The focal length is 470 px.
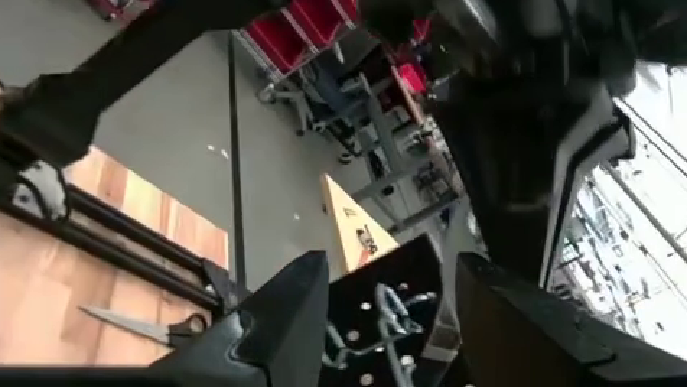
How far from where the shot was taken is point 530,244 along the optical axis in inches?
6.53

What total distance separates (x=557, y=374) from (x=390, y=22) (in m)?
0.11

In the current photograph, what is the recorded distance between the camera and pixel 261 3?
0.39 meters

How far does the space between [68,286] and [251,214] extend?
2071 millimetres

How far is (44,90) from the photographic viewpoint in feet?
1.41

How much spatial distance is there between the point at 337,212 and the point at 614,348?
1361 millimetres

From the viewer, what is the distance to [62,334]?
51.0 centimetres

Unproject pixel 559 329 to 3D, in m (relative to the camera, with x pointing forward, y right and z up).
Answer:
(0.068, 0.032, -0.020)

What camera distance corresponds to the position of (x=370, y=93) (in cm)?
386.0

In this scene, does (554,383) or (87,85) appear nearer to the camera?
(554,383)

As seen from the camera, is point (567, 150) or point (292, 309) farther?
point (567, 150)

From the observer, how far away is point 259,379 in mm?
56

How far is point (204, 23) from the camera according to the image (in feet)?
1.32

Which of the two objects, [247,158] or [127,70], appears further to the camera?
[247,158]

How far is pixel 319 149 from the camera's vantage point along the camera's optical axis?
4.13 metres

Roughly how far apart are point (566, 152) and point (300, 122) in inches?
152.90

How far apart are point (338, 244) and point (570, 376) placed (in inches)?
50.08

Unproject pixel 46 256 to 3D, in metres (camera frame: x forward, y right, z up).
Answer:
(0.539, -0.344, -0.073)

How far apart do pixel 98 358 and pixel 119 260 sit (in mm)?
131

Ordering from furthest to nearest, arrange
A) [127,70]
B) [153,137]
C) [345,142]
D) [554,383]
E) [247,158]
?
[345,142]
[247,158]
[153,137]
[127,70]
[554,383]

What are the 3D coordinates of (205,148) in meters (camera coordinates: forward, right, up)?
(2.540, -0.751, 0.248)

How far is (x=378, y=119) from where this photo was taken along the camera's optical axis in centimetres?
375.9

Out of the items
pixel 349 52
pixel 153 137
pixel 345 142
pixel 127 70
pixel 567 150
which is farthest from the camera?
pixel 345 142
